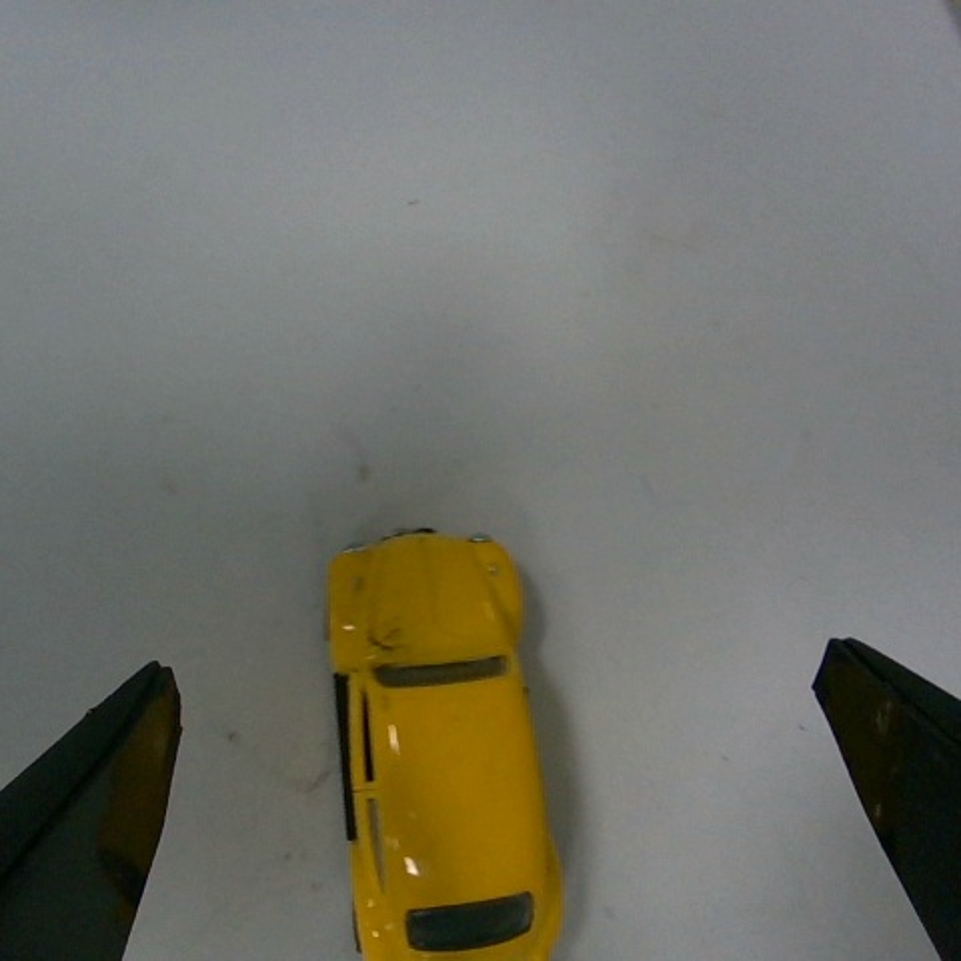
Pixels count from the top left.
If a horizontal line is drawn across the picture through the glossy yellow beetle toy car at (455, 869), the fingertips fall above it.
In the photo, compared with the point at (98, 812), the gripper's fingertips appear higher.
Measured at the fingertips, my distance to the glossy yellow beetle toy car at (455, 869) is 3.0 in.
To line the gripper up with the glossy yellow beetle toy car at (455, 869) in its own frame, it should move 0.1 in to the right and 2.9 in down.
